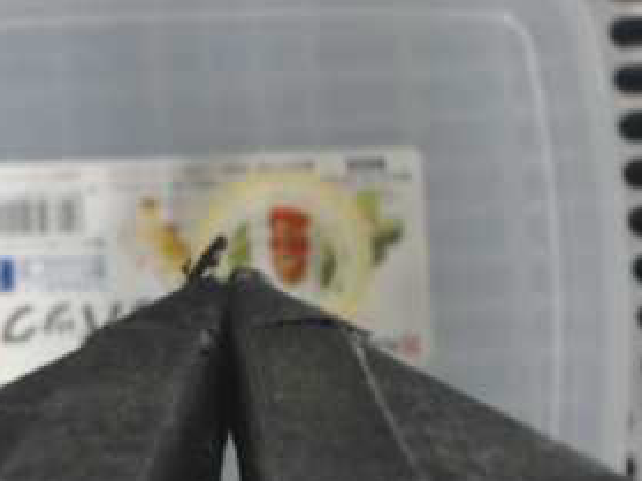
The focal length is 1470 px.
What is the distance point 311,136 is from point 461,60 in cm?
4.2

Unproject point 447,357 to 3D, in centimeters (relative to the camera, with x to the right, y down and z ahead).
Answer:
(3.0, 2.8, 35.3)

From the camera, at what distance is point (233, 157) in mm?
357

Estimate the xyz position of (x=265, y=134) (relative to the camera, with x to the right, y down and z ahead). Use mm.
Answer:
(-14, -26, 358)

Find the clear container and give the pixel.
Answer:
[192,97]

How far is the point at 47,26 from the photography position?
36.0 centimetres

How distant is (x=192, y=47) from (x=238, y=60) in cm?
1.2

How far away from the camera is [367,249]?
0.354 m

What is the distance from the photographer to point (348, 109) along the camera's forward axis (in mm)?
360

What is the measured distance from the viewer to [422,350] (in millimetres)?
352

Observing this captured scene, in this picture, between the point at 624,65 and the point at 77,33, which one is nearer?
the point at 77,33

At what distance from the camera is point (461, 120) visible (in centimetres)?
36.0

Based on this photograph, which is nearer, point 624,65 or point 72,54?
point 72,54

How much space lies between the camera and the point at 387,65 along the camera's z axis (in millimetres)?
362

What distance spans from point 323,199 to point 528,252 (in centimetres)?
5.1

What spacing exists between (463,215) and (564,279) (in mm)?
29

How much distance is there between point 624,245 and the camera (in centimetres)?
35.7
